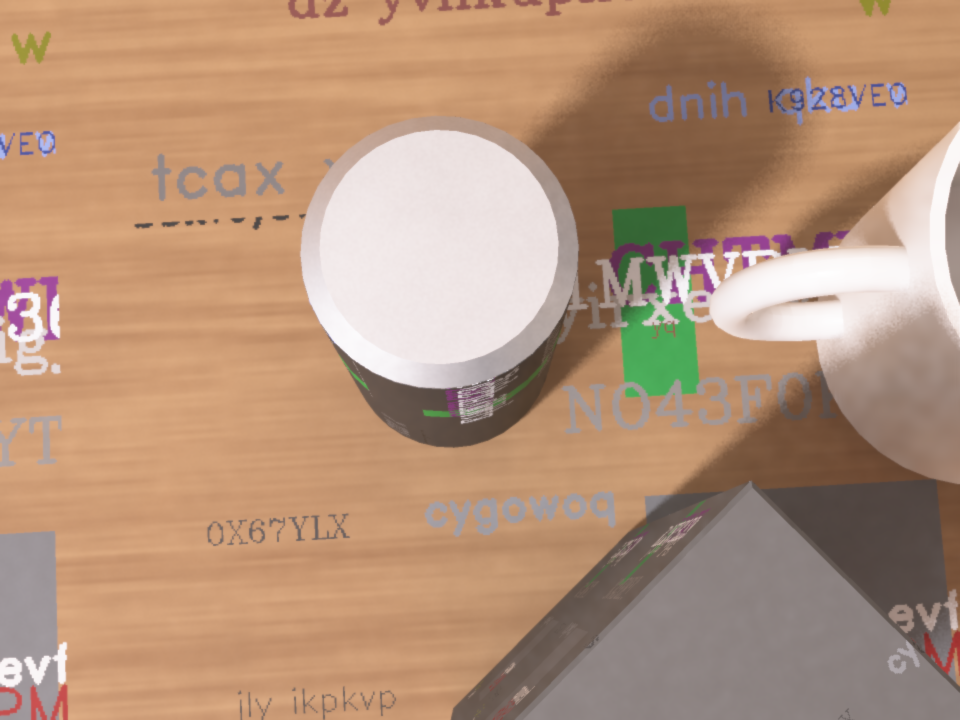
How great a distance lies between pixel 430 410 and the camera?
345 mm

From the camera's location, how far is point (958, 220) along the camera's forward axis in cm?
44.0

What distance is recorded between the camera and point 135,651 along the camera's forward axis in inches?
16.84

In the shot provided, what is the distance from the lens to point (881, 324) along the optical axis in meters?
0.372

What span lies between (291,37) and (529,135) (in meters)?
0.072

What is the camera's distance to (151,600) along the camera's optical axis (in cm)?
43.0

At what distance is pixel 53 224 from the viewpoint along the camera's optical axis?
44.4 cm

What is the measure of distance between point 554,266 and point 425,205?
0.088ft

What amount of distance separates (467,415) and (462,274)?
59mm

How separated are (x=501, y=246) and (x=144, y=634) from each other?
179 mm

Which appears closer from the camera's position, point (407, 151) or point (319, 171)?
point (407, 151)

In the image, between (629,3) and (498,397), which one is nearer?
(498,397)

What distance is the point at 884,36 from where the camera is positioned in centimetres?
45.2

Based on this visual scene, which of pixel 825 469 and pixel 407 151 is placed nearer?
pixel 407 151

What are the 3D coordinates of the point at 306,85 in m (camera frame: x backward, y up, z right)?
(-0.450, 0.076, -0.048)

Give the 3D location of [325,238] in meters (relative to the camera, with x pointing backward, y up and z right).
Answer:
(-0.307, 0.023, -0.029)

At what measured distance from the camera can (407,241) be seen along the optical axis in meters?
0.307
